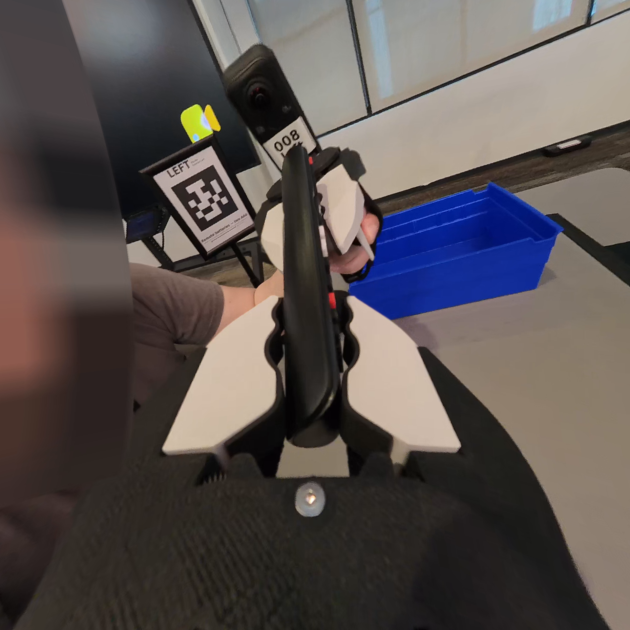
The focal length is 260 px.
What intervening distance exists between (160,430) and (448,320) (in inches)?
17.28

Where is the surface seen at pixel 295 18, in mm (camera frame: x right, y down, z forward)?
(-151, -2290, 2041)

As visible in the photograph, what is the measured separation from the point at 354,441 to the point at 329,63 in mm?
2984

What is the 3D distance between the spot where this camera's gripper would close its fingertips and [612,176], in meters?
0.784

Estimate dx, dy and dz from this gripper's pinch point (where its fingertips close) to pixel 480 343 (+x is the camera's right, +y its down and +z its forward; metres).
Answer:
(0.235, 0.047, 0.229)

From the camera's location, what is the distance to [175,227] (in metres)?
2.924

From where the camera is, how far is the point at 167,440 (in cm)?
6.5

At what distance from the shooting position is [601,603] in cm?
19.0

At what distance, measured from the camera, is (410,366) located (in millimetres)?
86

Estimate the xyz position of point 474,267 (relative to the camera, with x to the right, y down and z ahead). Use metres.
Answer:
(0.229, -0.068, 0.380)

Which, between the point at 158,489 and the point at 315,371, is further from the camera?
the point at 315,371

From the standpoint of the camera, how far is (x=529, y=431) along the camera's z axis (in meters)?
0.280

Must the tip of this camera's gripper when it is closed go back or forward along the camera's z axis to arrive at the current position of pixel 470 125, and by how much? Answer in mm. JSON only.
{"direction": "forward", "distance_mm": 2132}

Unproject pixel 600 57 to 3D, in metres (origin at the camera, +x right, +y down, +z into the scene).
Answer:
(2.095, -1.888, 1.939)

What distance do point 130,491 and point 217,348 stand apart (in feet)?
0.153

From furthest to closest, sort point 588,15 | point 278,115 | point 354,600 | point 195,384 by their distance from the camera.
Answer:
point 588,15, point 278,115, point 195,384, point 354,600

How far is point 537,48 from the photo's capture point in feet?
6.390

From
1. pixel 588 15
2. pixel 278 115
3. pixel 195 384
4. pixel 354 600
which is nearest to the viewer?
pixel 354 600

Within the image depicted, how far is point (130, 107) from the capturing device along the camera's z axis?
122.7cm

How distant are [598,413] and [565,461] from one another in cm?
6.7

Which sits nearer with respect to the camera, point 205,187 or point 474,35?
point 205,187

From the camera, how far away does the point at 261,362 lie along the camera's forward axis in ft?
0.289

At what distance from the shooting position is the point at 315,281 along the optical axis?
10.3 cm

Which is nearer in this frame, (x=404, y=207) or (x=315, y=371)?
(x=315, y=371)

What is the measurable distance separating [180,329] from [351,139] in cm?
267.8

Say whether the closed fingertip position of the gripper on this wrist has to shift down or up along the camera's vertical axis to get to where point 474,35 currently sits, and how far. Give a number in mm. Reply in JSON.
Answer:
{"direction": "up", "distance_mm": 2101}

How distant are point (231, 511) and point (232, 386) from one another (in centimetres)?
3.5
